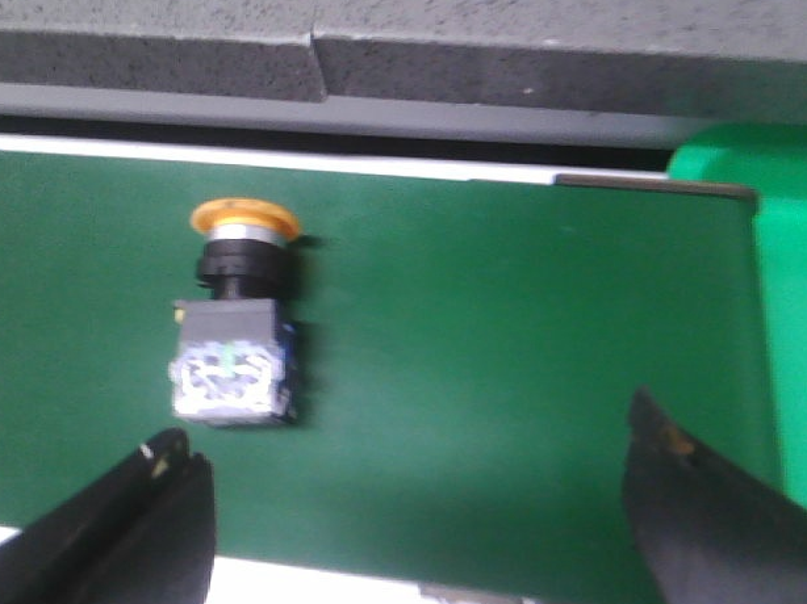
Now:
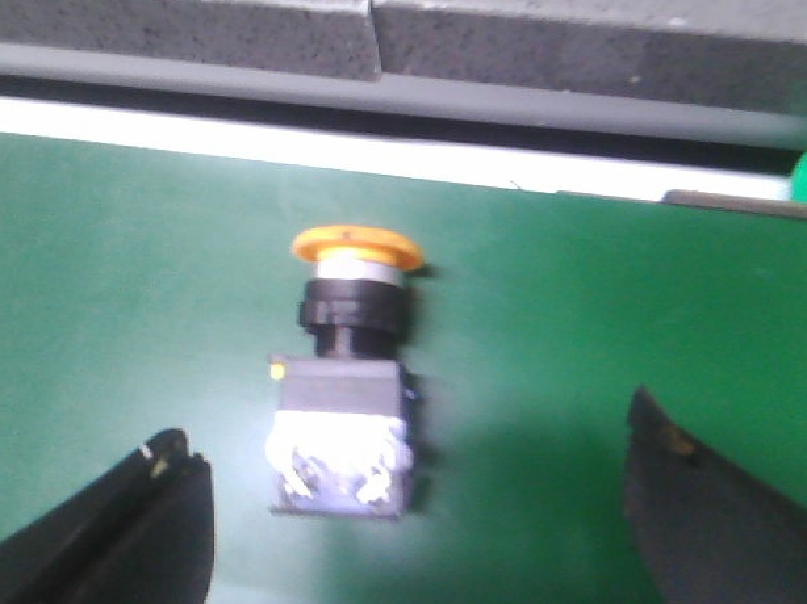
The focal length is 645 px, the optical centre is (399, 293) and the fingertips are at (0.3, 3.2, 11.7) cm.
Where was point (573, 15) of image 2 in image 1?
[471, 40]
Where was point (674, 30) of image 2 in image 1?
[550, 48]
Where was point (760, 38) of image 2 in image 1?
[615, 52]
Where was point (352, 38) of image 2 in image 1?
[300, 66]
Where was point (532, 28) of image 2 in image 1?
[441, 51]
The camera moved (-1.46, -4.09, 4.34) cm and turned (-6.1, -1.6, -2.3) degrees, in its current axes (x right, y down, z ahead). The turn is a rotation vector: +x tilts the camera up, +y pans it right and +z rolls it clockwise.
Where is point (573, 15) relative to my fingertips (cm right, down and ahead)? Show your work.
In image 1: (471, 40)
Lens distortion: small
With the camera's turn undone = (471, 40) rotated by (6.1, 1.6, 2.3) degrees = (505, -40)
Shift in x = 505 − 573 = -68 px
Pixels from centre = 505 − 399 = 106 px
Depth = (focal length × move right − pixels from centre × move ahead) ÷ shift = (645 × (-1.46) − 106 × 4.34) ÷ (-68) = (-941.7 − 460.04) ÷ (-68) = -1401.74 ÷ (-68) = 20.6 cm
Right of the camera = (x − centre x) × depth ÷ focal length = (573 − 399) × 20.6 ÷ 645 = 5.6 cm
Down from the camera = (y − centre y) × depth ÷ focal length = (15 − 293) × 20.6 ÷ 645 = -8.9 cm
From the fingertips = (right, down, depth) − fingertips = (5.6, -8.9, 20.6) − (0.3, 3.2, 11.7) = (5.3, -12.1, 8.9) cm
If I closed now, would that point be between the fingertips? no
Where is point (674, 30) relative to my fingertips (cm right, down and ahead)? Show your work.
In image 1: (550, 48)
Lens distortion: small
With the camera's turn undone = (550, 48) rotated by (6.1, 1.6, 2.3) degrees = (589, -29)
Shift in x = 589 − 674 = -85 px
Pixels from centre = 589 − 399 = 190 px
Depth = (focal length × move right − pixels from centre × move ahead) ÷ shift = (645 × (-1.46) − 190 × 4.34) ÷ (-85) = (-941.7 − 824.6) ÷ (-85) = -1766.3 ÷ (-85) = 20.8 cm
Right of the camera = (x − centre x) × depth ÷ focal length = (674 − 399) × 20.8 ÷ 645 = 8.9 cm
Down from the camera = (y − centre y) × depth ÷ focal length = (30 − 293) × 20.8 ÷ 645 = -8.5 cm
From the fingertips = (right, down, depth) − fingertips = (8.9, -8.5, 20.8) − (0.3, 3.2, 11.7) = (8.6, -11.7, 9.1) cm
If I closed now, would that point be between the fingertips? no
